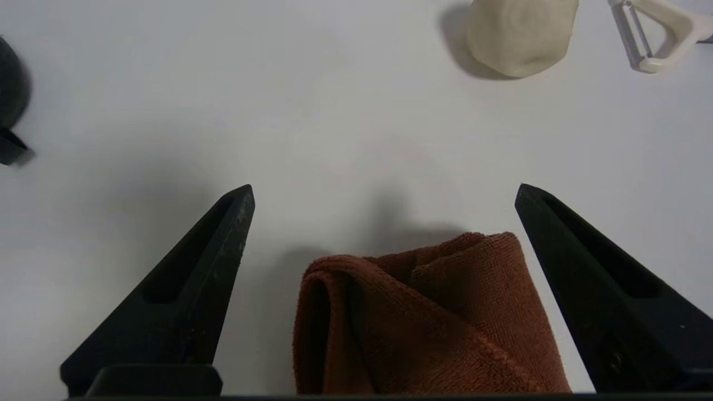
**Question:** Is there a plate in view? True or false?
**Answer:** False.

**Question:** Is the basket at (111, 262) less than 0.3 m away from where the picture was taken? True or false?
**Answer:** Not found.

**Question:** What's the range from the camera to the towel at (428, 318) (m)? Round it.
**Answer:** 0.14

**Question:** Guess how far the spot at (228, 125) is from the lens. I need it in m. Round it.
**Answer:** 0.22

